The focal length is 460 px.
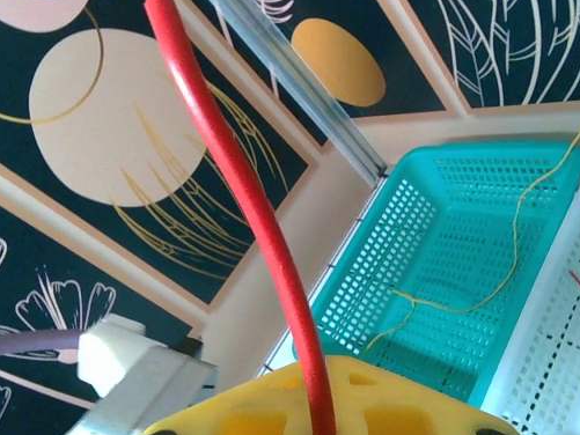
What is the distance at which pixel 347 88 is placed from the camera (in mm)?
767

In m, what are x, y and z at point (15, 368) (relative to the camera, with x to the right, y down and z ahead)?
(-0.369, 0.203, 0.631)

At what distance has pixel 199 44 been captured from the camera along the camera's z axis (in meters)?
0.71

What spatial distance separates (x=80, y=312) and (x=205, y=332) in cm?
20.1

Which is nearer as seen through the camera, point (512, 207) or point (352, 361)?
point (352, 361)

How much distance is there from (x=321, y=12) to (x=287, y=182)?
298 mm

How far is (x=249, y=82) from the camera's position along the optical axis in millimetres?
765

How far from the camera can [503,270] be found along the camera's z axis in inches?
22.34

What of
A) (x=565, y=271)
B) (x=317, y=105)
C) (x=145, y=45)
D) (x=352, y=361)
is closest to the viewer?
(x=352, y=361)

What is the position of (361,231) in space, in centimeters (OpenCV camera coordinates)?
(10.0, 2.0, 63.4)

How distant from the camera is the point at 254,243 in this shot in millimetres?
809

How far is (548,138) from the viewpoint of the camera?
23.09 inches

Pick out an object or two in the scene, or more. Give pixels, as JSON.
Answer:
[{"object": "thin yellow wire", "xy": [515, 259]}, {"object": "red strand", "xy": [249, 197]}]

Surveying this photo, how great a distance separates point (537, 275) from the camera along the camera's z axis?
1.389ft

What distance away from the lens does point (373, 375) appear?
0.08 metres

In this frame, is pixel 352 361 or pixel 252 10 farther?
pixel 252 10

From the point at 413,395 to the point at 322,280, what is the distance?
730 millimetres

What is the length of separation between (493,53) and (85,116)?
0.54 meters
